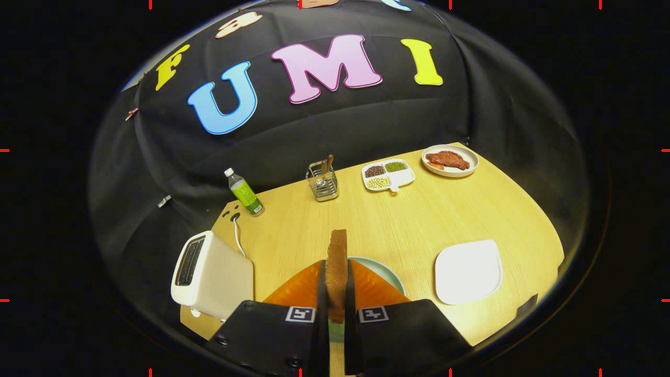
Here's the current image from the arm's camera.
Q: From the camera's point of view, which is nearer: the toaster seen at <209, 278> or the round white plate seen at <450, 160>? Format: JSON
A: {"estimate": "toaster"}
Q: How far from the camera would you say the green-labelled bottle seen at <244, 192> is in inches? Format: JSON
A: {"estimate_in": 20.5}
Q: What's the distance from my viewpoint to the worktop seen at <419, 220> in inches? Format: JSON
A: {"estimate_in": 14.5}
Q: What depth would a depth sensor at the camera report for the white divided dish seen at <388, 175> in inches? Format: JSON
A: {"estimate_in": 20.3}
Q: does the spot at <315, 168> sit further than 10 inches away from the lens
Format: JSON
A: {"estimate": true}
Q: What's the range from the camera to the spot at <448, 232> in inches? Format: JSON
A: {"estimate_in": 12.2}
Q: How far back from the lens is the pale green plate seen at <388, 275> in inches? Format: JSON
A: {"estimate_in": 10.5}
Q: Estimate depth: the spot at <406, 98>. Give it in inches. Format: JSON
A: {"estimate_in": 21.0}
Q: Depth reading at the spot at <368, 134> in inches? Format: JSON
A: {"estimate_in": 24.7}
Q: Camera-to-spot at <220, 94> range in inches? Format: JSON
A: {"estimate_in": 16.7}
